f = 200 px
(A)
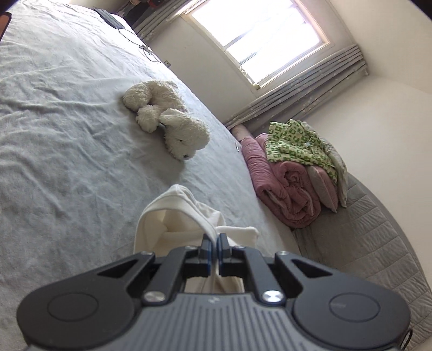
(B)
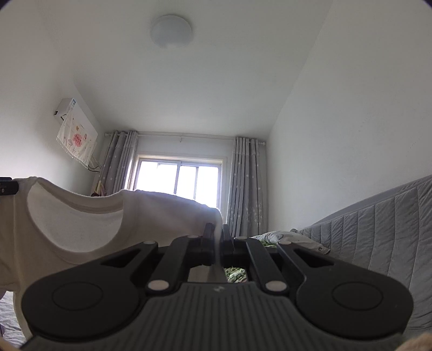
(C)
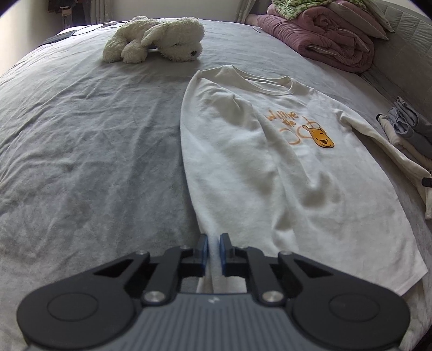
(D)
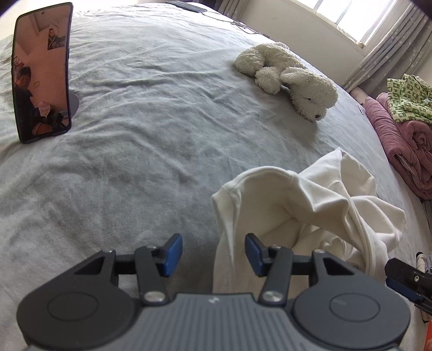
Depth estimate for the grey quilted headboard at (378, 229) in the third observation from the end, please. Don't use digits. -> Six hundred sixty-six millimetres
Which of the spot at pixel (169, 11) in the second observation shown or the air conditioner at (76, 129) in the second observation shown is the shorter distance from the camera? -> The spot at pixel (169, 11) in the second observation shown
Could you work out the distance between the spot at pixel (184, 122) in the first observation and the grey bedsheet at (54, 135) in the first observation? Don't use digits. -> Three hundred seventeen millimetres
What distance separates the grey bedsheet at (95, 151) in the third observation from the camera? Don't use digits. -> Two hundred ten millimetres
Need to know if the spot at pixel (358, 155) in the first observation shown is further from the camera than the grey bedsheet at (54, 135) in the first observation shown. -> Yes
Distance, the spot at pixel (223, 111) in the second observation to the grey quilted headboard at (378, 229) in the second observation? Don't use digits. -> Two thousand three hundred five millimetres
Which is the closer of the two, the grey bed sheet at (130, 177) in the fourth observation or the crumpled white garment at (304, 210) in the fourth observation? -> The crumpled white garment
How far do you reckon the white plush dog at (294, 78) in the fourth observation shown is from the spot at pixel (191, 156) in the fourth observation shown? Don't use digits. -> Three hundred twenty-seven millimetres
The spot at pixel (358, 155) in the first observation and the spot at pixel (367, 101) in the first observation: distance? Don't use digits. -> Nine hundred sixty-three millimetres
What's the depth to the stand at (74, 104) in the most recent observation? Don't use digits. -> Two hundred seven millimetres
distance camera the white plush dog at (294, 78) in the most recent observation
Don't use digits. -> Three hundred seventy millimetres
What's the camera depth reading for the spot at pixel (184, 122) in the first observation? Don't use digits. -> Four hundred eighty millimetres
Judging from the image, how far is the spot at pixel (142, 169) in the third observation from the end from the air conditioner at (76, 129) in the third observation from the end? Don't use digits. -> One thousand three hundred fourteen millimetres
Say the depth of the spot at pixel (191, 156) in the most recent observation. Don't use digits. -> Two hundred twenty-six millimetres
